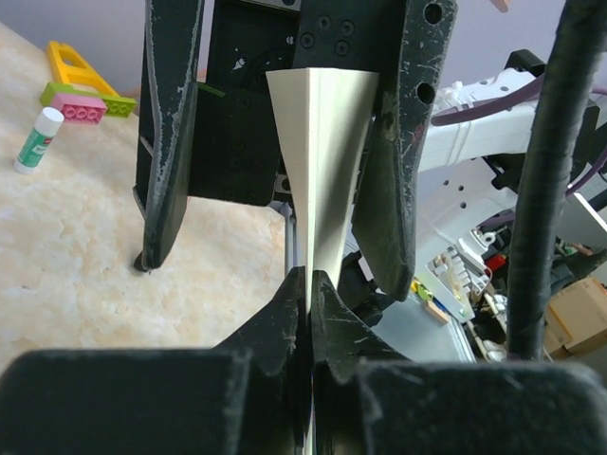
Please estimate how far the glue stick lies ahead of the gripper tips along its pointing axis.
(1) 10.4 inches
(2) 16.1 inches
Answer:
1
Do I correct left or right to get aligned with the glue stick?
(1) left
(2) right
Answer:
1
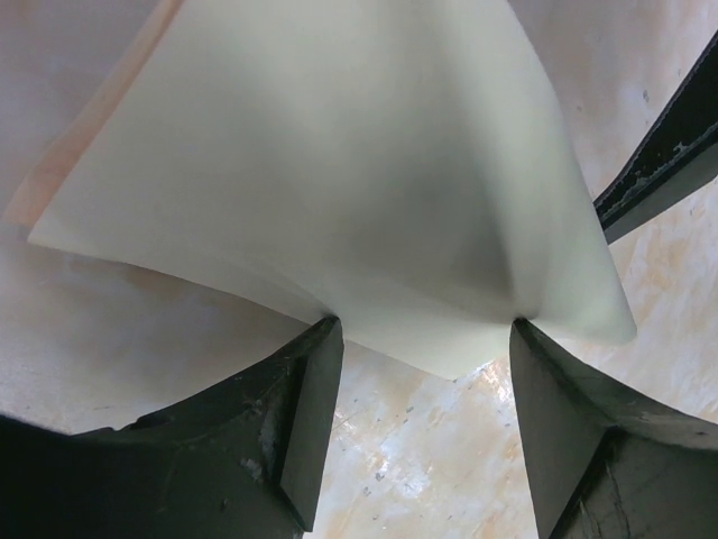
Please estimate how far the pale sheet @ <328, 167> lies ahead of the gripper tips along its pointing axis.
(1) 0.9 inches
(2) 1.7 inches
Answer:
1
Do I correct left or right to get aligned with the pale sheet?
(1) left
(2) right
Answer:
1
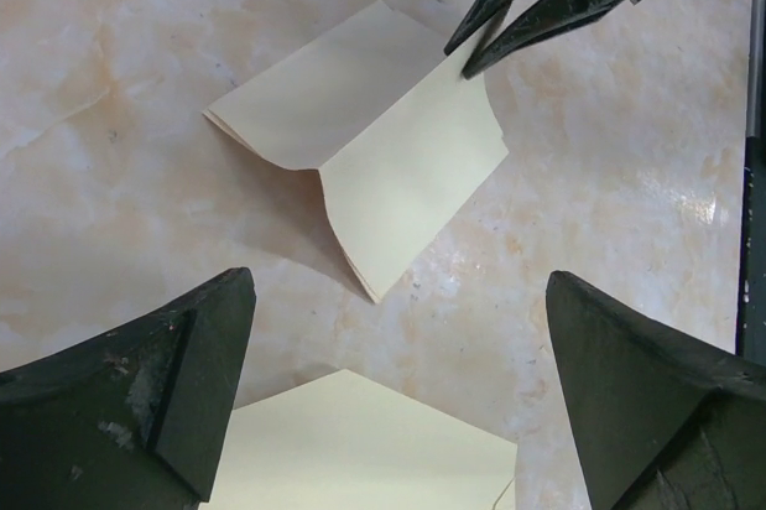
Do I correct left or right to get aligned with the envelope @ <338, 446>?
(1) right
(2) left
Answer:
2
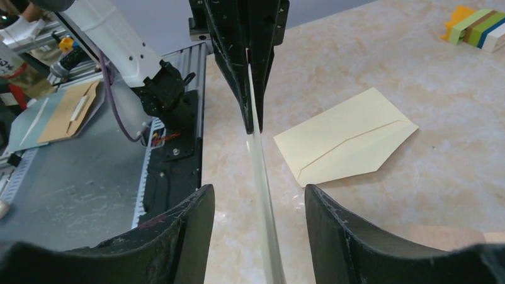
Do I correct left or right to get aligned with the envelope @ <336, 147>?
(1) left
(2) right
Answer:
2
